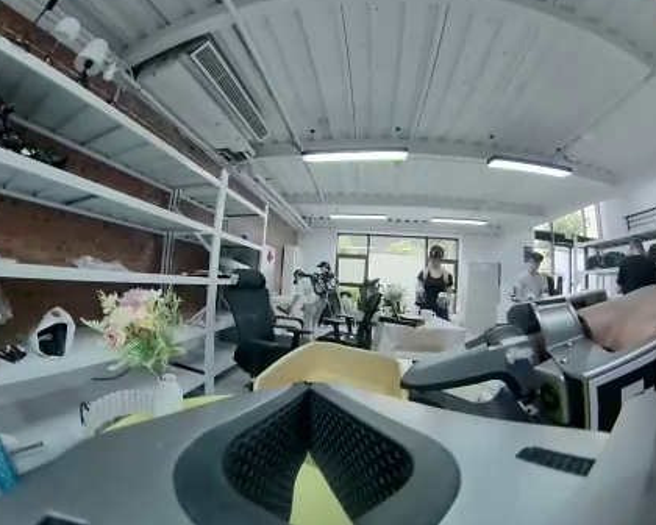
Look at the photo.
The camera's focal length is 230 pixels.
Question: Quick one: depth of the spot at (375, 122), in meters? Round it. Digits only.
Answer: 2.72

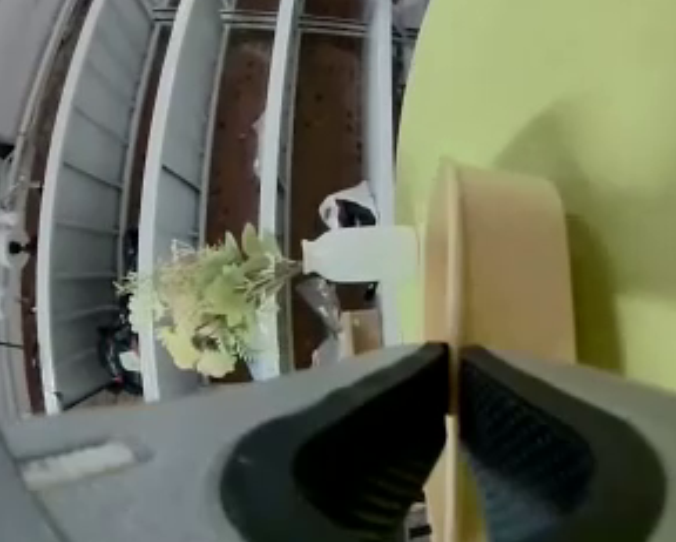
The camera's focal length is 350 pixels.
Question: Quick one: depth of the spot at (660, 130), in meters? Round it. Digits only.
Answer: 0.09

